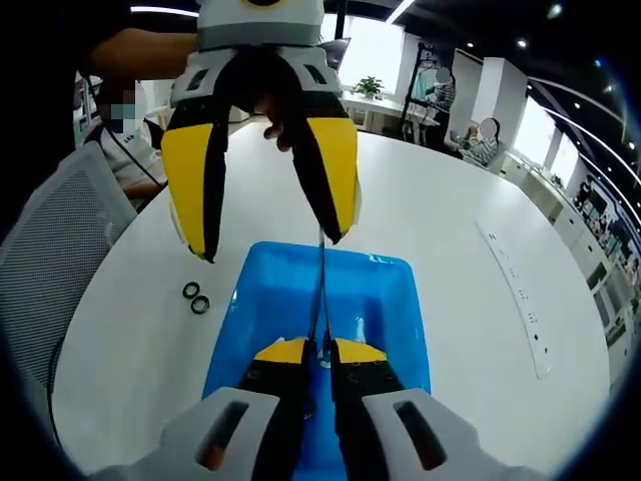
the point at (289,329) distance from lens:
16.0 cm.
farther from viewpoint the blue container near (385,301) vs the point at (235,362):
The blue container near (385,301).
the point at (350,95) z-depth:
219.4 cm.
